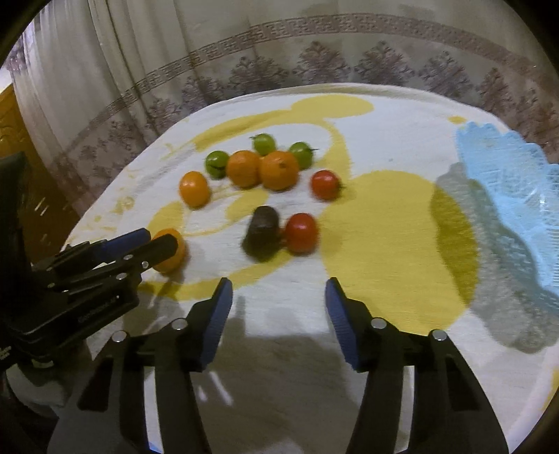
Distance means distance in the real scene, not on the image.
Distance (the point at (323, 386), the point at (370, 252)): 98 millimeters
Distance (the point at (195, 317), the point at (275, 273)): 81 millimeters
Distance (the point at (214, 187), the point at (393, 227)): 199 millimeters
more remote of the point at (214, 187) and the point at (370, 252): the point at (214, 187)
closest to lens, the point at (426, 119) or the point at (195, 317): the point at (195, 317)
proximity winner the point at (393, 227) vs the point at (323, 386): the point at (323, 386)
